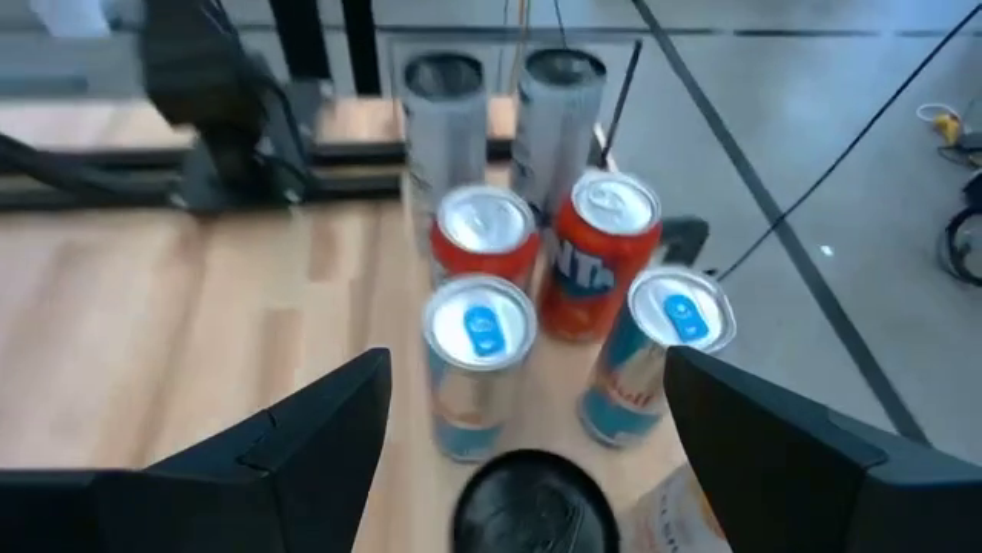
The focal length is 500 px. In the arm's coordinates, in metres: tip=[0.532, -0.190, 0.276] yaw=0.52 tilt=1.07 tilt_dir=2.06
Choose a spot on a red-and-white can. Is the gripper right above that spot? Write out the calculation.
Red-and-white can: pixel (482, 231)
Going straight down, the gripper lands at: (503, 481)
Offset right in the image ≈ -0.007 m
Offset up in the image ≈ 0.145 m
Image right, in the arm's axes = (cos(yaw), sin(yaw)) = (cos(0.52), sin(0.52)) = (0.868, 0.497)
Image up, in the arm's axes = (-sin(yaw), cos(yaw)) = (-0.497, 0.868)
Move = offset right × image right + offset up × image up = -0.007 × (0.868, 0.497) + 0.145 × (-0.497, 0.868) = (-0.078, 0.122) m
New position = tip + move = (0.532, -0.190) + (-0.078, 0.122) = (0.454, -0.068) m
Length of the move = √((-0.078)² + 0.122²) = 0.145 m
Lined up (within 0.02 m)? 0.145 ≥ 0.02, so no
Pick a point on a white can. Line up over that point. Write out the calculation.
White can: pixel (445, 94)
Going straight down, the gripper lands at: (503, 481)
Offset right in the image ≈ -0.033 m
Offset up in the image ≈ 0.225 m
Image right, in the arm's axes = (cos(yaw), sin(yaw)) = (cos(0.52), sin(0.52)) = (0.868, 0.497)
Image up, in the arm's axes = (-sin(yaw), cos(yaw)) = (-0.497, 0.868)
Move = offset right × image right + offset up × image up = -0.033 × (0.868, 0.497) + 0.225 × (-0.497, 0.868) = (-0.140, 0.179) m
New position = tip + move = (0.532, -0.190) + (-0.140, 0.179) = (0.392, -0.011) m
Length of the move = √((-0.140)² + 0.179²) = 0.227 m
Already lined up (within 0.02 m)? 0.227 ≥ 0.02, so no
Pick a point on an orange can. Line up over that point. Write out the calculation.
Orange can: pixel (608, 217)
Going straight down, the gripper lands at: (503, 481)
Offset right in the image ≈ 0.067 m
Offset up in the image ≈ 0.161 m
Image right, in the arm's axes = (cos(yaw), sin(yaw)) = (cos(0.52), sin(0.52)) = (0.868, 0.497)
Image up, in the arm's axes = (-sin(yaw), cos(yaw)) = (-0.497, 0.868)
Move = offset right × image right + offset up × image up = 0.067 × (0.868, 0.497) + 0.161 × (-0.497, 0.868) = (-0.022, 0.173) m
New position = tip + move = (0.532, -0.190) + (-0.022, 0.173) = (0.510, -0.017) m
Length of the move = √((-0.022)² + 0.173²) = 0.174 m
Already lined up (within 0.02 m)? 0.174 ≥ 0.02, so no
